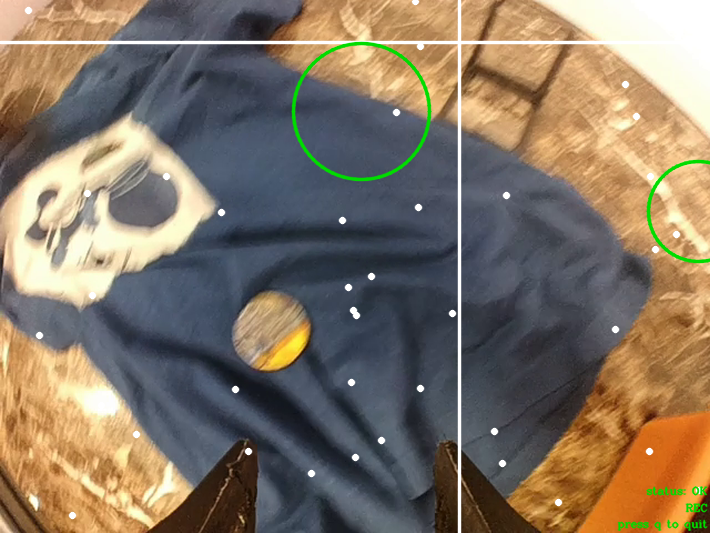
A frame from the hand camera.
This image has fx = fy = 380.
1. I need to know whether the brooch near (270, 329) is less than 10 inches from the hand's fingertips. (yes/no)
Yes
